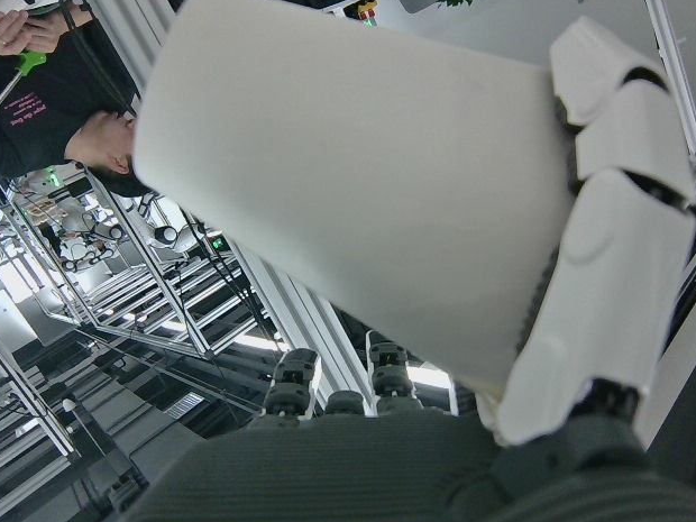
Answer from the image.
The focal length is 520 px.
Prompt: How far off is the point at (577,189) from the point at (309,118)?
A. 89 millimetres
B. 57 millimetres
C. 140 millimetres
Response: B

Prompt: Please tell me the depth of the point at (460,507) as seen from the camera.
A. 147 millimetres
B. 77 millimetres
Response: B

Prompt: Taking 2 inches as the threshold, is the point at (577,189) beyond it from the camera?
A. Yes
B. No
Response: A

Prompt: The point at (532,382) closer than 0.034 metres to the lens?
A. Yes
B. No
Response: B

